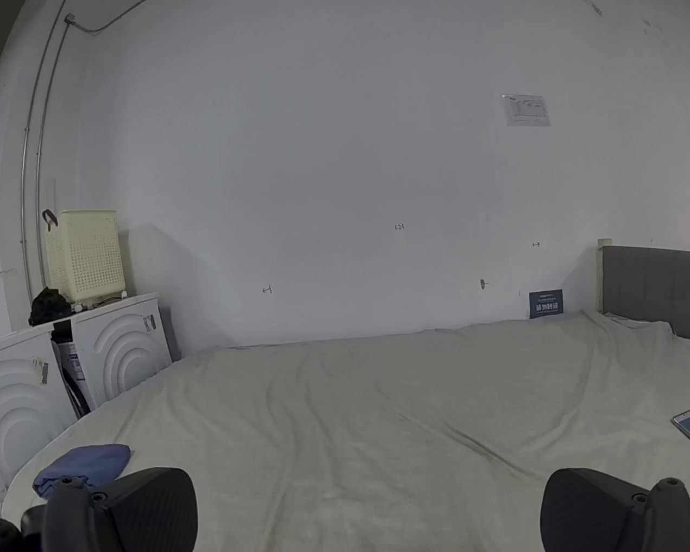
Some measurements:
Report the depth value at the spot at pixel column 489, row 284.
49.4 inches
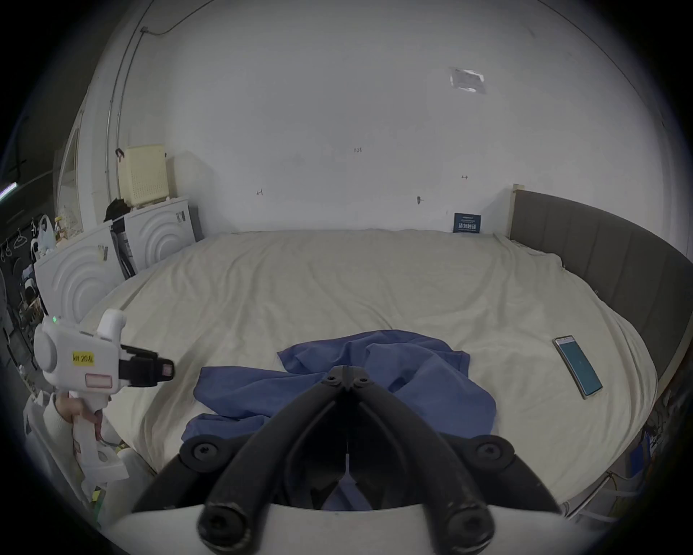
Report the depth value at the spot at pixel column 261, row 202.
47.5 inches
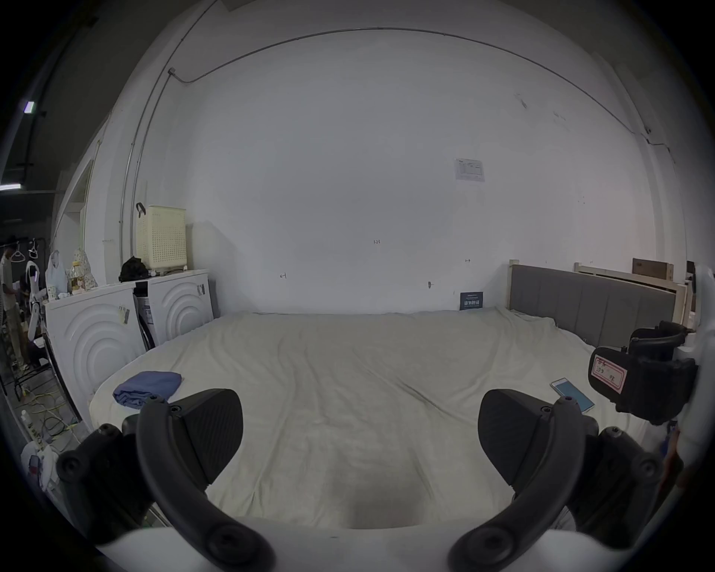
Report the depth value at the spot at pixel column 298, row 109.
47.2 inches
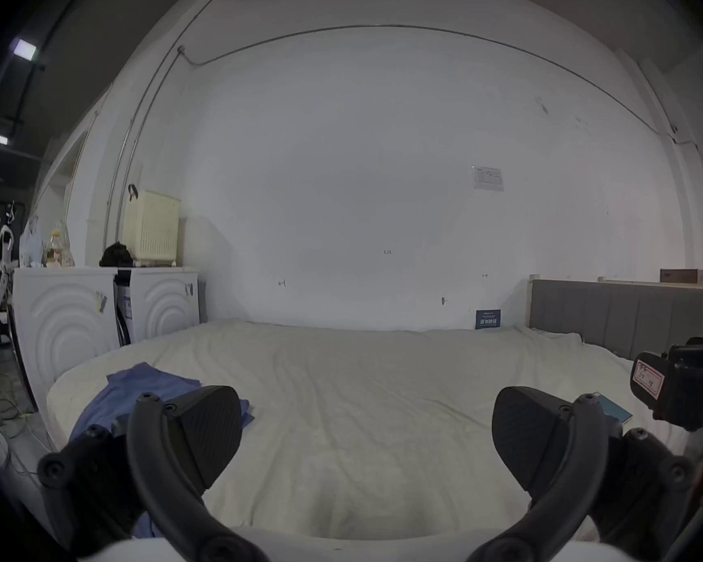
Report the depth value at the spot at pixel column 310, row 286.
54.5 inches
